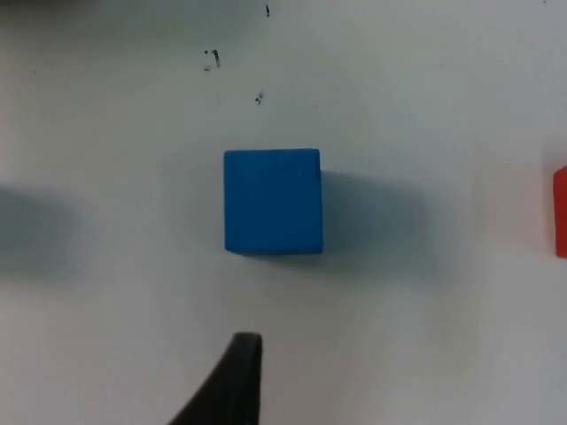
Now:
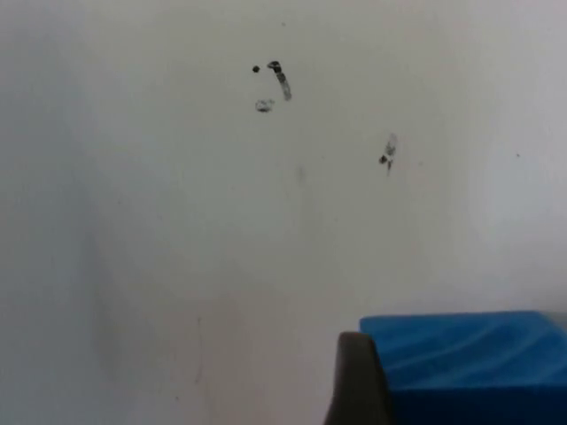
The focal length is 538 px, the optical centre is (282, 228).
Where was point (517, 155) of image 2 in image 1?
[317, 107]
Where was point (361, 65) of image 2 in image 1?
[254, 58]
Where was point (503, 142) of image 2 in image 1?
[311, 101]
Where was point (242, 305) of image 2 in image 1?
[178, 162]
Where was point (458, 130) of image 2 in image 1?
[292, 93]
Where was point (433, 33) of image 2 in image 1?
[287, 50]
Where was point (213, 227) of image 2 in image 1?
[172, 122]
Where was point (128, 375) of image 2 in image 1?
[113, 190]
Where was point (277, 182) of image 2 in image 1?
[207, 105]
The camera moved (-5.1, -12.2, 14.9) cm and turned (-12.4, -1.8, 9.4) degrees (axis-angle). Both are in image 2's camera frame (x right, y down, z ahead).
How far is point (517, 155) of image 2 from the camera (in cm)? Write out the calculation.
Match in image 1: (317, 107)
Lens distortion: small
With the camera's turn undone = (317, 107) rotated by (12.4, 1.8, -9.4) degrees = (305, -30)
Disparity in x = 305 − 517 = -212 px
Pixels from centre = 305 − 282 = 23 px
Depth = (focal length × move right − pixels from centre × move ahead) / disparity = (538 × (-5.1) − 23 × 14.9) / (-212) = (-2743.8 − 342.7) / (-212) = -3086.5 / (-212) = 14.6 cm
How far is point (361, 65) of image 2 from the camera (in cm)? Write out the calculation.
Match in image 1: (254, 58)
Lens distortion: small
With the camera's turn undone = (254, 58) rotated by (12.4, 1.8, -9.4) degrees = (229, -74)
Disparity in y = -74 − 65 = -139 px
Pixels from centre = -74 − 228 = -302 px
Depth = (focal length × move down − pixels from centre × move ahead) / disparity = (538 × (-12.2) − (-302) × 14.9) / (-139) = (-6563.6 − (-4499.8)) / (-139) = -2063.8 / (-139) = 14.8 cm
